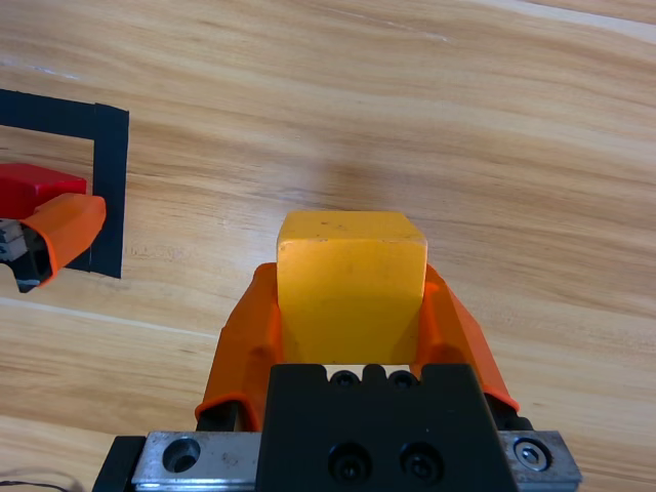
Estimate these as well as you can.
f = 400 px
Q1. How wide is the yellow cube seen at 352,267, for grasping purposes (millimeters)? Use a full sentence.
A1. A gripper closing on the yellow cube seen at 352,267 needs an opening of about 42 millimeters.

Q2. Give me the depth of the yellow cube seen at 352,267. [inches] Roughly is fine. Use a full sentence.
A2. Measured from the camera, the yellow cube seen at 352,267 is 4 inches away.

